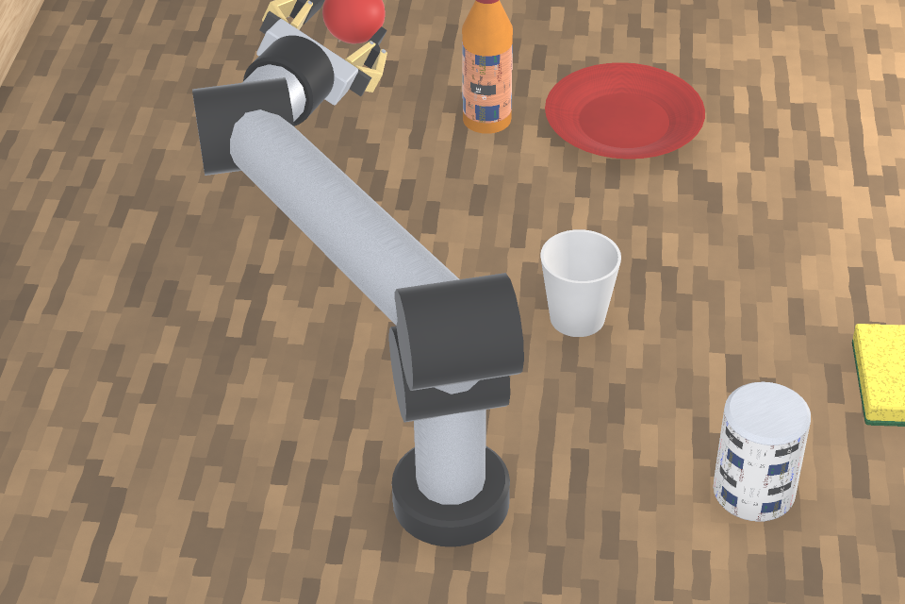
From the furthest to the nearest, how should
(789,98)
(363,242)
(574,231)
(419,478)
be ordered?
(789,98) > (574,231) > (419,478) > (363,242)

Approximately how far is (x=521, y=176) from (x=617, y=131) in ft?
0.441

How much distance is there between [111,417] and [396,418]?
272mm

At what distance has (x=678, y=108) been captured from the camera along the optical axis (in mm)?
1923

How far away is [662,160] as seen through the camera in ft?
6.129

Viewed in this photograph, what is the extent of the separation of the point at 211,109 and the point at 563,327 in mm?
411

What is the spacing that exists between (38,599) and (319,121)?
70.5 cm

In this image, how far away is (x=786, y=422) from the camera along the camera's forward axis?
4.693 ft

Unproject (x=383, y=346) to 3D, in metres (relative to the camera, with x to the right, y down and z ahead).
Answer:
(-0.069, 0.044, 1.659)

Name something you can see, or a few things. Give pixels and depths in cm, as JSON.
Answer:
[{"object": "plate", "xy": [625, 110], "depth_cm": 192.9}]

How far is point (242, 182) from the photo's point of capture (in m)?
1.848

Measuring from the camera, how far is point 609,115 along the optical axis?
1.923m

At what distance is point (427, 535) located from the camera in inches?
57.74

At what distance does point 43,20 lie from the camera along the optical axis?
208.6 centimetres

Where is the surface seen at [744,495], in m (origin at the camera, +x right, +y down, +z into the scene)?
(0.257, 0.170, 1.470)

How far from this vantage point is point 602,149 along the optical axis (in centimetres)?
186.4

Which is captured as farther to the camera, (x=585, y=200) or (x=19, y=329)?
(x=585, y=200)

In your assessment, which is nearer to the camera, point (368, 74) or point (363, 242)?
point (363, 242)
